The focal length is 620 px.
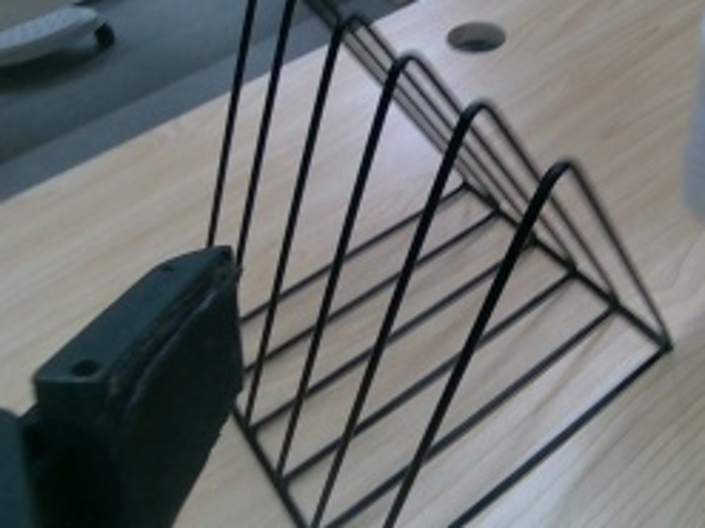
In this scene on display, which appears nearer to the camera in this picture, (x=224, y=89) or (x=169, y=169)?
(x=169, y=169)

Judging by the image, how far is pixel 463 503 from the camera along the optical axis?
0.268 m

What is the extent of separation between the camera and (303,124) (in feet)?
1.494

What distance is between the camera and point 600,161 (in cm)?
38.3

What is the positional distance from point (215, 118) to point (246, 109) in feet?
0.079

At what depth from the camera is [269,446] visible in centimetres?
30.2

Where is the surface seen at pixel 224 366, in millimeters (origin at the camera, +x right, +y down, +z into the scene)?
(-18, 14, 89)

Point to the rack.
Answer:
(412,272)

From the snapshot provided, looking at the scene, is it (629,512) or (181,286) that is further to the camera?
(629,512)

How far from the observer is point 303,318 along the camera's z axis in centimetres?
34.5

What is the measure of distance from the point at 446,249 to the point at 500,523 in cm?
15.4

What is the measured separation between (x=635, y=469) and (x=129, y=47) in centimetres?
177.8

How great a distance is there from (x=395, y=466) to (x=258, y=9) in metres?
1.716

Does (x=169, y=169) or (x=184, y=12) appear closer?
(x=169, y=169)

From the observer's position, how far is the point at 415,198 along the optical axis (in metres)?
0.389

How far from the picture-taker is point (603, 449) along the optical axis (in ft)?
0.887

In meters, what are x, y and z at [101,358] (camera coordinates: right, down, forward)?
(-0.026, 0.010, 0.067)

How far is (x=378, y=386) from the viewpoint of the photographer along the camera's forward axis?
0.311 meters
